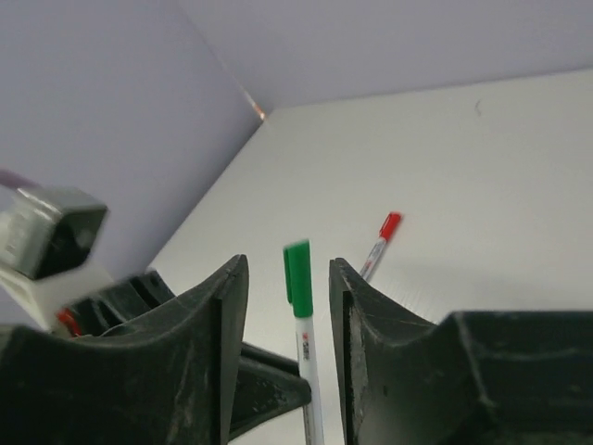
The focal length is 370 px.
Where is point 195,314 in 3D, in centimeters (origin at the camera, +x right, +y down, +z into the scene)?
(-2.5, 2.2, 8.6)

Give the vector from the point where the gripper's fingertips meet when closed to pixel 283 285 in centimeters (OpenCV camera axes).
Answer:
(-2.2, 6.8, 32.8)

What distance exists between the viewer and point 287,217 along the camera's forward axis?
56.6cm

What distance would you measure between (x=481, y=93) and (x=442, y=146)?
0.11m

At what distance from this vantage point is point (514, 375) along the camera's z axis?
0.102ft

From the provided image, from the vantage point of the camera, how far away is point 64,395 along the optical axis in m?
0.04

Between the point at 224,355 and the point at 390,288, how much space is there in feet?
1.04

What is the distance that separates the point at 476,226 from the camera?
1.277ft

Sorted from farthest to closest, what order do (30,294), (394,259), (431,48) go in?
(431,48)
(394,259)
(30,294)

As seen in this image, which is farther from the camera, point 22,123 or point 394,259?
point 22,123

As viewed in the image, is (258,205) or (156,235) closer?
(258,205)

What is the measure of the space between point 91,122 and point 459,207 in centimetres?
61.6

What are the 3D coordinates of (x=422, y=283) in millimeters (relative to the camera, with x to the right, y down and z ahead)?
(125, 66, 379)

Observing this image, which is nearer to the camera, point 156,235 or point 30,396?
point 30,396

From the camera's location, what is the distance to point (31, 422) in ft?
0.12

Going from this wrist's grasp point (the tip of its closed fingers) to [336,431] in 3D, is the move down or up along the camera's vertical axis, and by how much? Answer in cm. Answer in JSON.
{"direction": "down", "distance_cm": 17.5}

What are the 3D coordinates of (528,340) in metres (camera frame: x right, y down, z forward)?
(0.021, 0.011, 0.033)

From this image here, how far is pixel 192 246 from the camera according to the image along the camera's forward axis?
652 millimetres

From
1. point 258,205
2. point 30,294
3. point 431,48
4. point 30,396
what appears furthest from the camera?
point 258,205

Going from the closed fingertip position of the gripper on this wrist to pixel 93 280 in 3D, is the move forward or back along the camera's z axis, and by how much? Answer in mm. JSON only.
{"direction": "forward", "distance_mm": 56}

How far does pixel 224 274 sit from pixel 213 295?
0.02 meters

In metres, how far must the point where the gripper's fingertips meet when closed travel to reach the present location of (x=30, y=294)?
0.13

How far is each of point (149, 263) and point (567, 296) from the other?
2.133ft

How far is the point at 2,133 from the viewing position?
0.55 meters

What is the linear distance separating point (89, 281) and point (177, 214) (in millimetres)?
592

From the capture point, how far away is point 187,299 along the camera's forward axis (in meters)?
0.10

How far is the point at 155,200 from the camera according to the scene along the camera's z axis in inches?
29.04
